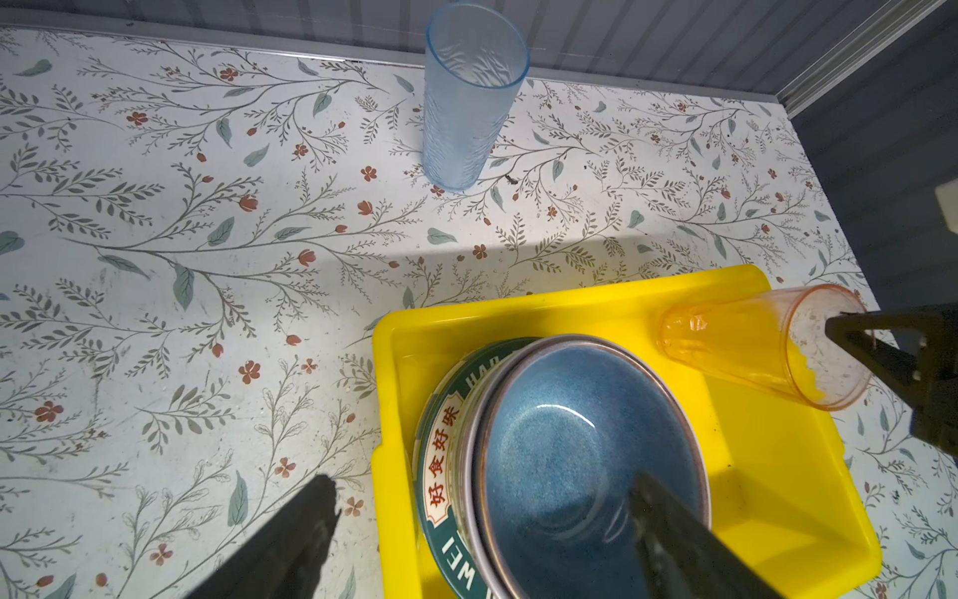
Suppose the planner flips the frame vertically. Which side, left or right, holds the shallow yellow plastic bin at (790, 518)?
right
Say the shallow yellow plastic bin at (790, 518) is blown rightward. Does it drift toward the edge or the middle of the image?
the edge
